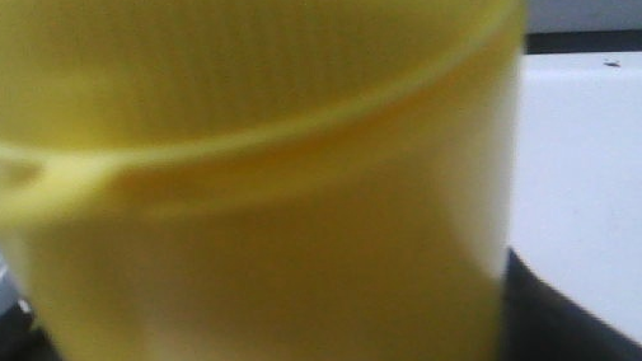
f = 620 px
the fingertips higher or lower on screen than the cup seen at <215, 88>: Lower
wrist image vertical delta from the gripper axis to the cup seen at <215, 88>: Up: 3.7 cm
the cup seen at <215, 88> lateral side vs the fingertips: Left
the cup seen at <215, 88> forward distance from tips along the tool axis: 3.1 cm
